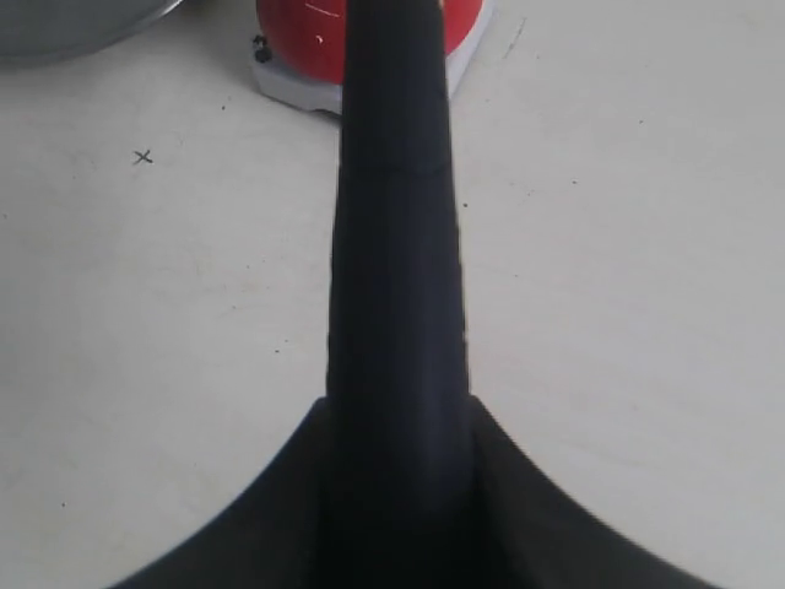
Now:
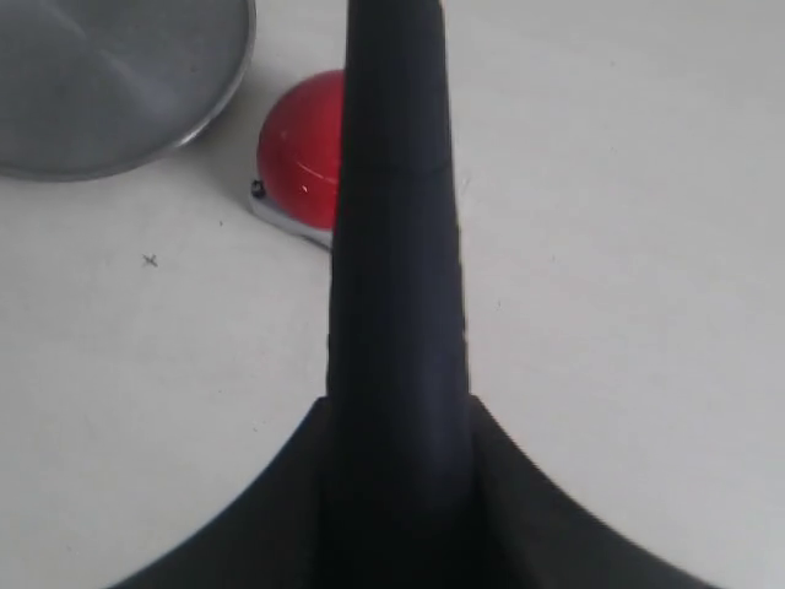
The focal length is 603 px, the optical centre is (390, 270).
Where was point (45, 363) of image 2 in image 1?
[24, 281]
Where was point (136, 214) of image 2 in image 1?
[123, 102]
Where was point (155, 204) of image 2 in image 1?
[144, 89]
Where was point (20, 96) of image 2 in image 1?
out of view
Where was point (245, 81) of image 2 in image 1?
out of view
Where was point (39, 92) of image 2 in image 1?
out of view
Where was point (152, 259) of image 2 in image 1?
[145, 155]
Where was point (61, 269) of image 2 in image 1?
[38, 171]
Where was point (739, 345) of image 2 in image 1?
out of view
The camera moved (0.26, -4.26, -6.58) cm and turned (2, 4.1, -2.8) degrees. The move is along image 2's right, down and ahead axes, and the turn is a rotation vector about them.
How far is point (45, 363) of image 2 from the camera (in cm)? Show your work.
In image 1: (24, 281)
Lens distortion: small
Corrected for the turn = (24, 281) rotated by (-2, -4.1, 2.8) degrees = (-39, 283)
Parallax in x = -39 - 45 = -84 px
Pixels from centre = -39 - 390 = -429 px
Depth = (focal length · move right - pixels from centre · move ahead) / parallax = (603 · 0.26 - (-429) · (-6.58)) / (-84) = (156.78 - 2822.82) / (-84) = -2666.04 / (-84) = 31.7 cm
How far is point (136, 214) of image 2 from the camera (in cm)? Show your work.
In image 1: (123, 102)
Lens distortion: small
Corrected for the turn = (123, 102) rotated by (-2, -4.1, 2.8) degrees = (81, 105)
Parallax in y = 105 - 214 = -109 px
Pixels from centre = 105 - 270 = -165 px
Depth = (focal length · move down - pixels from centre · move ahead) / parallax = (603 · (-4.26) - (-165) · (-6.58)) / (-109) = (-2568.78 - 1085.7) / (-109) = -3654.48 / (-109) = 33.5 cm
